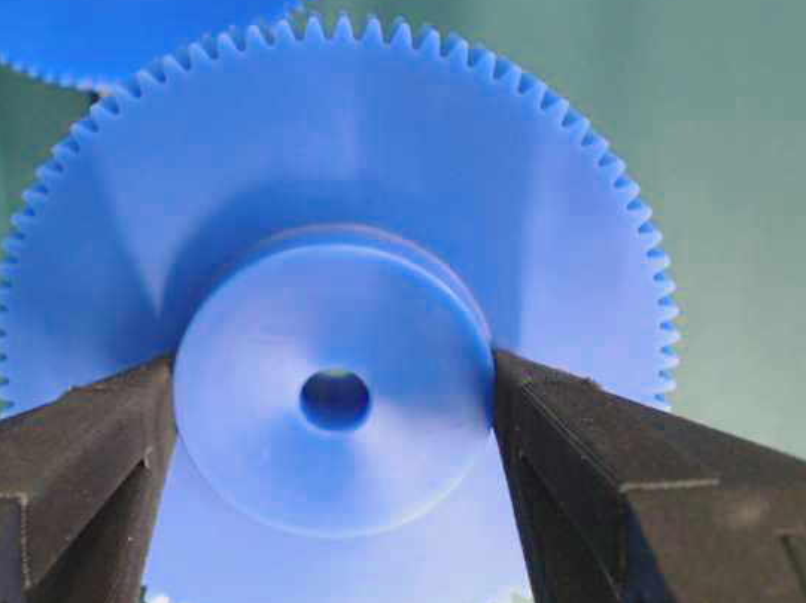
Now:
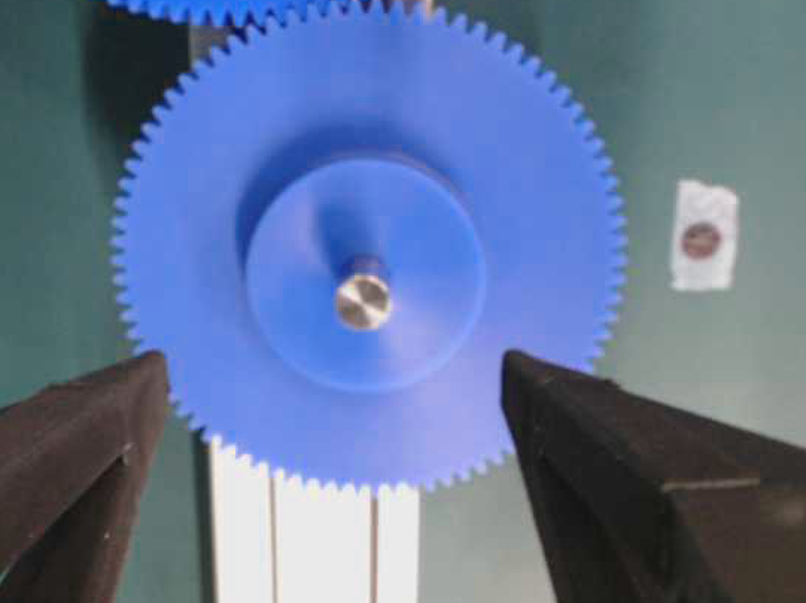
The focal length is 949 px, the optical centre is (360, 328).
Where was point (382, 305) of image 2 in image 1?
moved
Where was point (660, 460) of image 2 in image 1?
on the gripper
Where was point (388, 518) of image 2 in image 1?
hidden
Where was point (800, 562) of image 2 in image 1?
on the gripper
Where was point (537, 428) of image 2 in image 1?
on the gripper
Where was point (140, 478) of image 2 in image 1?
on the gripper
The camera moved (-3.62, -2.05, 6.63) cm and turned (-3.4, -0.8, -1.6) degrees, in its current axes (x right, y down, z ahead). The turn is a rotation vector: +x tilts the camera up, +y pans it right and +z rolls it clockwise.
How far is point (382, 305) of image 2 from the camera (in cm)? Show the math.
In image 1: it moved, so can't triangulate
Depth by eye ≈ 20.4 cm
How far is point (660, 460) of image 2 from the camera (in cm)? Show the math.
In image 1: it moves with the camera, so can't triangulate
Depth by eye ≈ 10.5 cm
